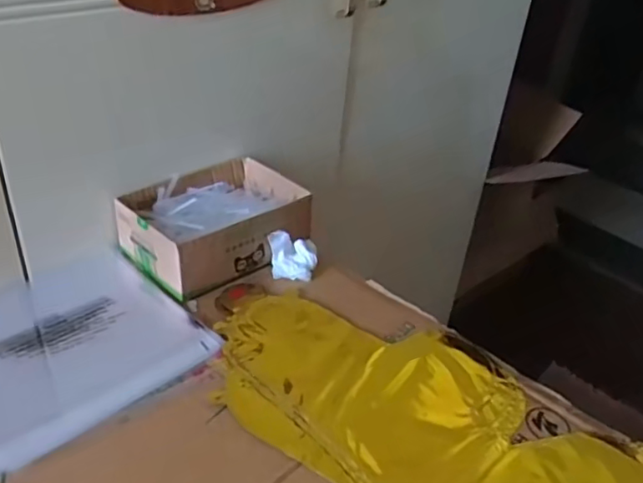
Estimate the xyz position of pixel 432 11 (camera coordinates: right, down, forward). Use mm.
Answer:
(265, -548, 1450)

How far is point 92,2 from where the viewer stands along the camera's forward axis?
66.1 cm

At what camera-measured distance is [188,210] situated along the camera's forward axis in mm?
672

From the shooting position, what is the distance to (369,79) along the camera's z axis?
1.64m

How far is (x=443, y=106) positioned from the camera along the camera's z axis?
1482 millimetres

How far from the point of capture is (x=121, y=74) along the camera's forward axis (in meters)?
0.70

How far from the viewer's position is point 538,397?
1.850 ft

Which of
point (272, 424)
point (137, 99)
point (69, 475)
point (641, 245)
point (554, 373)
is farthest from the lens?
point (641, 245)

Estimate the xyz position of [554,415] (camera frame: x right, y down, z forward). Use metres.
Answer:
(0.209, 0.156, 0.546)

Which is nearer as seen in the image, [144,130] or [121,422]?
[121,422]

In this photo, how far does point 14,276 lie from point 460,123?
1068 mm

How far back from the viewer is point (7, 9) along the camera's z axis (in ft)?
2.05

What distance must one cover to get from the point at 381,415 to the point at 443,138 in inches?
42.10

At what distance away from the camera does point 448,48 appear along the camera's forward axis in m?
1.43

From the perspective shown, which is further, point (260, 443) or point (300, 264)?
point (300, 264)

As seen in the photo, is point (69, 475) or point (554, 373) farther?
point (554, 373)

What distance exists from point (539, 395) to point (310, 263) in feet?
0.89

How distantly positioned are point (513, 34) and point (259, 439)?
104.1cm

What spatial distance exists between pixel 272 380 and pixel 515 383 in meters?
0.23

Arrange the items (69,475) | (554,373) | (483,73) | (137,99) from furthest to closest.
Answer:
1. (483,73)
2. (554,373)
3. (137,99)
4. (69,475)

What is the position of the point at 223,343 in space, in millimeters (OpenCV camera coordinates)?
(-94, 97, 581)

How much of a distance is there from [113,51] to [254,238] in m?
0.27

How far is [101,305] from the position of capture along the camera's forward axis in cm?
61.4
